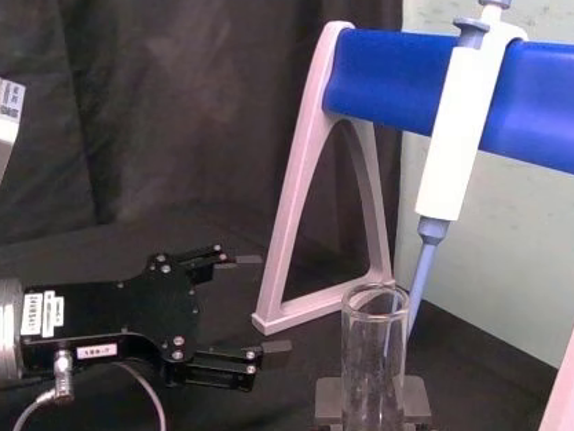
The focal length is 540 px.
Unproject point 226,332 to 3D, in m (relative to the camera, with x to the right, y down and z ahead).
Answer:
(-0.056, 0.109, 0.508)

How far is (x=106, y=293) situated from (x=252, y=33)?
1.726ft

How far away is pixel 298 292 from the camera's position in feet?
1.94

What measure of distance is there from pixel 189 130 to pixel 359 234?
344 millimetres

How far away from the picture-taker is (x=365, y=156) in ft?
1.67

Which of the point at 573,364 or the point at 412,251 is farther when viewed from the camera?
the point at 412,251

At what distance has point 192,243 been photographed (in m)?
0.70

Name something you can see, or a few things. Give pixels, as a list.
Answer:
- test tube (372, 362)

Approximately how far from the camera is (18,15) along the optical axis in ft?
2.00

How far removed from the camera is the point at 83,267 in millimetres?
635

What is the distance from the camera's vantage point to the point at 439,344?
1.622ft

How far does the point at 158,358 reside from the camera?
1.040ft

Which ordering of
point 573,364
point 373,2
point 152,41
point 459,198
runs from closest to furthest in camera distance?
point 573,364
point 459,198
point 152,41
point 373,2

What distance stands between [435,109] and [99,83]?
469 millimetres

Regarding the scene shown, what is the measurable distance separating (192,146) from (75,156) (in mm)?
157

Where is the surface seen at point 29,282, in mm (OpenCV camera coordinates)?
(-275, 73, 600)

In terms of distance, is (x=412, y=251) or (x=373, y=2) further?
(x=412, y=251)

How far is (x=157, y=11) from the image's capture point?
27.32 inches
